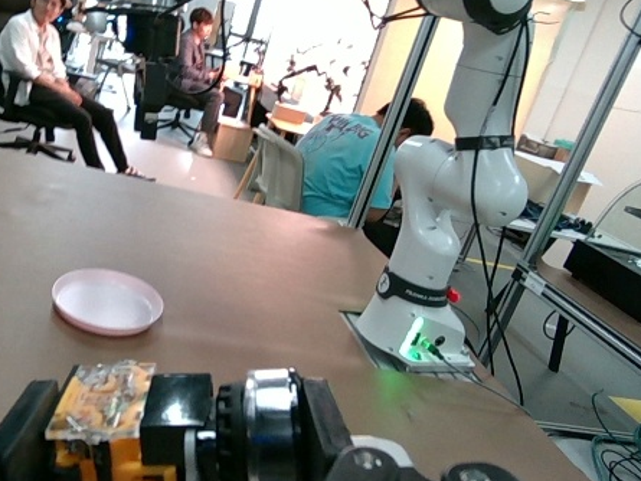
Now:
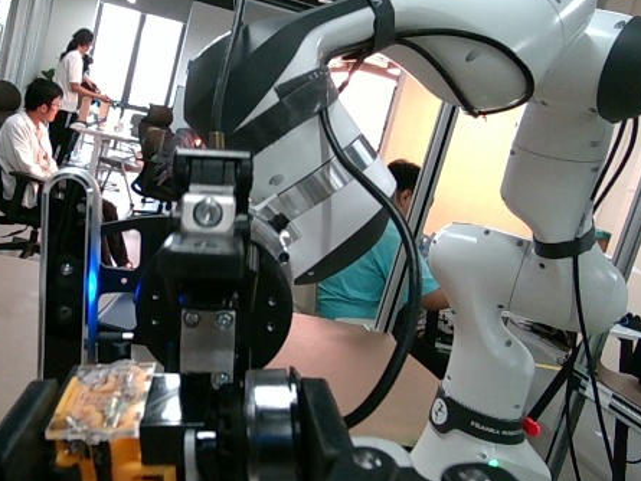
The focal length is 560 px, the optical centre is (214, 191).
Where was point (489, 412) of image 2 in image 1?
[420, 283]
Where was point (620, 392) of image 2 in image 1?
[552, 282]
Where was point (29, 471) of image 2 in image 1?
on the gripper
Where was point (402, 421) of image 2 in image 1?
[360, 295]
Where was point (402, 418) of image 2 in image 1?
[360, 293]
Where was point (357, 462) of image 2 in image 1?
on the gripper
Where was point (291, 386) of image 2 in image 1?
on the gripper
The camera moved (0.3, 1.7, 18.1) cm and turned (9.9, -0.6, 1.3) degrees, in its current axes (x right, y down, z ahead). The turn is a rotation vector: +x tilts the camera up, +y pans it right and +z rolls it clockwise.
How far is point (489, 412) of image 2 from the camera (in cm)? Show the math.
Match in image 1: (420, 283)
Lens distortion: small
Corrected for the turn = (420, 283) rotated by (-9.9, 0.6, -1.3) degrees = (439, 382)
Parallax in x = 439 - 489 = -50 px
Pixels from centre = 439 - 214 = 225 px
Depth = (focal length × move right - pixels from centre × move ahead) / parallax = (560 × 0.3 - 225 × 18.1) / (-50) = (168 - 4072.5) / (-50) = -3904.5 / (-50) = 78.1 cm
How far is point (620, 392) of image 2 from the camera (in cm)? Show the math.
Match in image 1: (552, 282)
Lens distortion: small
Corrected for the turn = (552, 282) rotated by (-9.9, 0.6, -1.3) degrees = (578, 378)
Parallax in x = 578 - 620 = -42 px
Pixels from centre = 578 - 214 = 364 px
Depth = (focal length × move right - pixels from centre × move ahead) / parallax = (560 × 0.3 - 364 × 18.1) / (-42) = (168 - 6588.4) / (-42) = -6420.4 / (-42) = 152.9 cm
